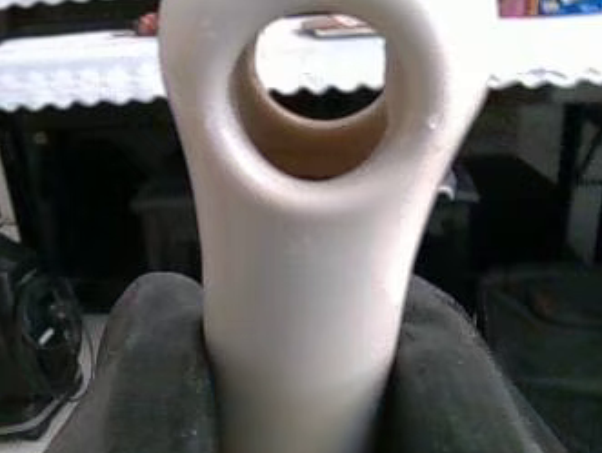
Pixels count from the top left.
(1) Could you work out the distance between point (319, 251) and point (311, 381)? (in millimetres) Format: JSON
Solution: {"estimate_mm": 14}
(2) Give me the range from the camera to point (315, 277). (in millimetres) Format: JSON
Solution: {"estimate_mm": 67}
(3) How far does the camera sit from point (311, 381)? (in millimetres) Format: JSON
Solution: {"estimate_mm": 72}
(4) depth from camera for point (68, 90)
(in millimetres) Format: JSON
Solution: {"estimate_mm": 1435}
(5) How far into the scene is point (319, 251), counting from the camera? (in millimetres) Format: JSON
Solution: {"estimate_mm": 66}
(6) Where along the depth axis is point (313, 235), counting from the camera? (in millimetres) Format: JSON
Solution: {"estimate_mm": 65}
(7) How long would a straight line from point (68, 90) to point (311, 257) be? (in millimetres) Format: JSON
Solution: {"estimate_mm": 1469}
